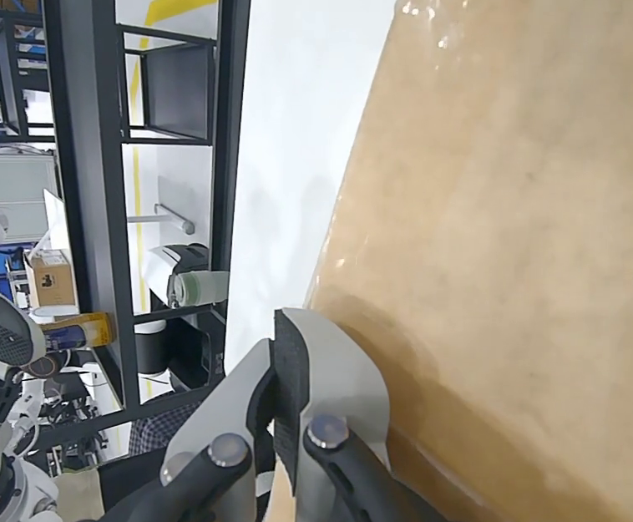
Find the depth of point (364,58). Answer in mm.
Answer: 323 mm.
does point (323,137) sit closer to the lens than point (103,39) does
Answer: Yes.
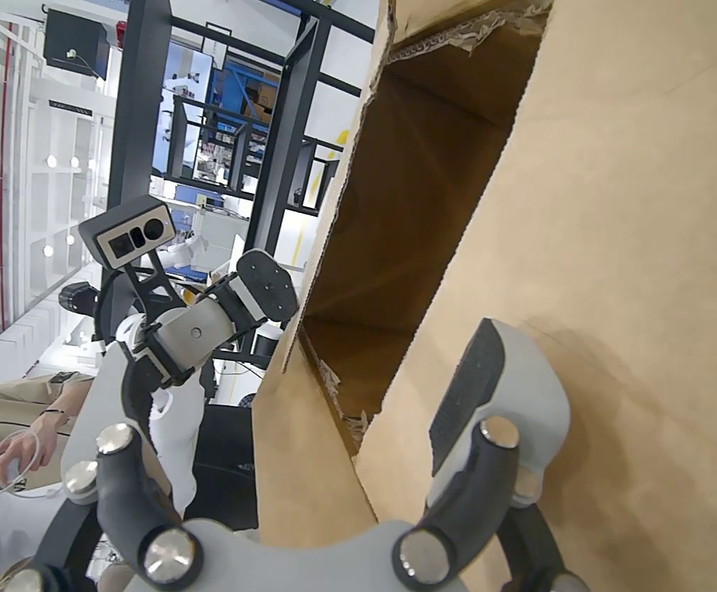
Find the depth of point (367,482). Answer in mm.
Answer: 178 mm.
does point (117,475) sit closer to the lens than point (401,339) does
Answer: Yes.
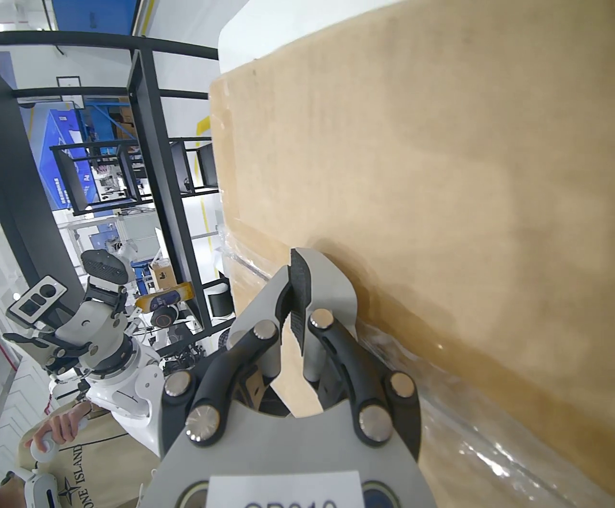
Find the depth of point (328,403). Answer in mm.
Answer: 81 mm.
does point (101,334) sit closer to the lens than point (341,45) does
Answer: No.
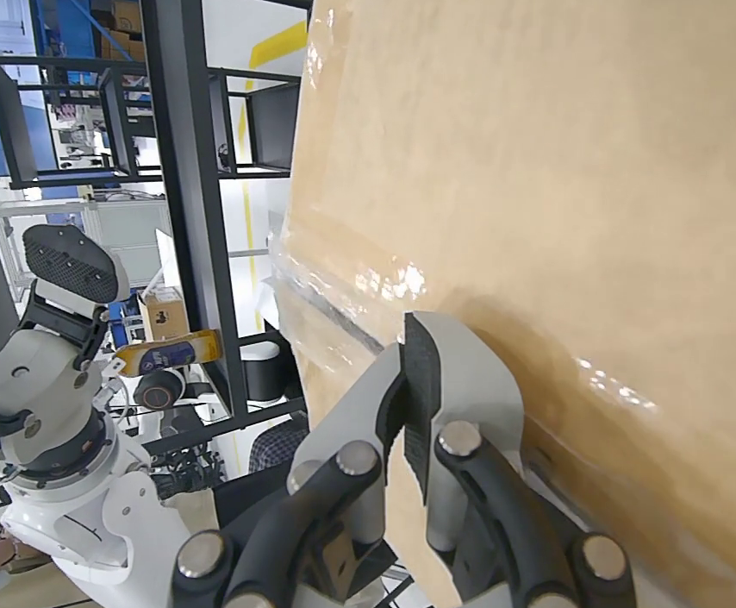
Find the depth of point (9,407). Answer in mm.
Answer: 229 mm.
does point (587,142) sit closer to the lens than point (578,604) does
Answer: No.
